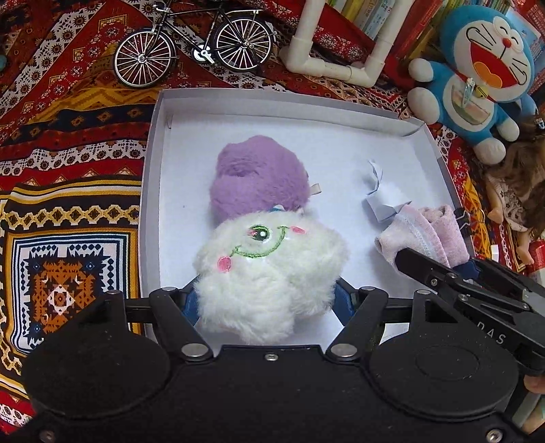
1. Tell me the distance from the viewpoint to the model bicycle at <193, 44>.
219 millimeters
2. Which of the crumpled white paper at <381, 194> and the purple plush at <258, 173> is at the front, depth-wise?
The purple plush
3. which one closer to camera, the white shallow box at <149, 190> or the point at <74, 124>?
The white shallow box at <149, 190>
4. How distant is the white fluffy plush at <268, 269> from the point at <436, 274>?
116 millimeters
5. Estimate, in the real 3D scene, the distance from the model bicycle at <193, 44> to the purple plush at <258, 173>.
177 millimeters
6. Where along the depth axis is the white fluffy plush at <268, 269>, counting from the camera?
121 millimeters
